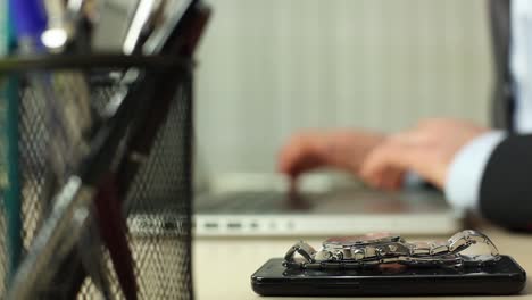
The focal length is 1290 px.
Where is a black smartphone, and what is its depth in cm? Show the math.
Location: (388, 281)
Edge pixels: (251, 281), (524, 278)
Size in pixels = √((524 - 251)² + (281 - 278)²) = 273 px
True size ≈ 14.6 cm
Depth = focal length × true size / size in pixels = 1290 × 14.6 / 273 = 69.0 cm
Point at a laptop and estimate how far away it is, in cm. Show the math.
Location: (316, 208)
Edge pixels: (196, 206), (459, 215)
Size in pixels = √((459 - 196)² + (215 - 206)²) = 263 px
True size ≈ 20.4 cm
Depth = focal length × true size / size in pixels = 1290 × 20.4 / 263 = 100.1 cm
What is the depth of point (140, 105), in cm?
60.3
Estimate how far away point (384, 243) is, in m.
0.704
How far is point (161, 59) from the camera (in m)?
0.601
